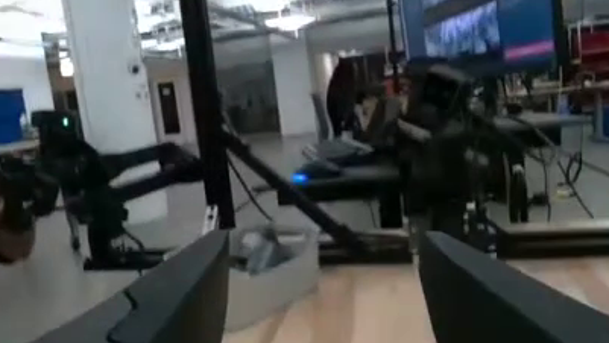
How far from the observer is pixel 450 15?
51.76 inches

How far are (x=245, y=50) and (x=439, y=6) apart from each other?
4026mm

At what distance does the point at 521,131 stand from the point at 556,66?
0.594 ft

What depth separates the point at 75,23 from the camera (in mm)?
4360

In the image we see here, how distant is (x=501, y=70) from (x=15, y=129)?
3.600 metres

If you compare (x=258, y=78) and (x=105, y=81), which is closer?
(x=105, y=81)

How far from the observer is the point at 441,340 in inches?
3.77

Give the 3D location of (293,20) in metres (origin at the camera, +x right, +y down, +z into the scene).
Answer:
(-0.130, -1.719, 5.600)

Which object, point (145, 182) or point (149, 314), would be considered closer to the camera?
point (149, 314)

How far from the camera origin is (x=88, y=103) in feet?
14.597

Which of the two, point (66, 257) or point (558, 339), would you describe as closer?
point (558, 339)

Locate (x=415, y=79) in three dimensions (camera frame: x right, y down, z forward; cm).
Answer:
(14.2, -11.9, 64.7)

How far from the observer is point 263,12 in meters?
5.539

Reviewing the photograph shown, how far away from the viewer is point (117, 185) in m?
0.897

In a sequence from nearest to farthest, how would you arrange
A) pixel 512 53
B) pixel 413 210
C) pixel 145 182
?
pixel 413 210
pixel 145 182
pixel 512 53

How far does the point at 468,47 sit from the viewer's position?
125.7cm

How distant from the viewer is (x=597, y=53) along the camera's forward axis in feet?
18.286

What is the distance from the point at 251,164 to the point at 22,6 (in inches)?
237.21

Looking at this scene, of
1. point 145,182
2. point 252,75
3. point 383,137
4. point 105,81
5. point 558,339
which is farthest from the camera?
point 252,75

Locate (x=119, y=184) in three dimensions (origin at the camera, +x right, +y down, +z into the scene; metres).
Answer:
(-0.346, 0.024, 0.902)

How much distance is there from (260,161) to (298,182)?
1.306 ft

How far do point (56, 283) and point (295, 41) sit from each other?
3389 millimetres

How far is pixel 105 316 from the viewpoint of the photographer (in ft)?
0.217
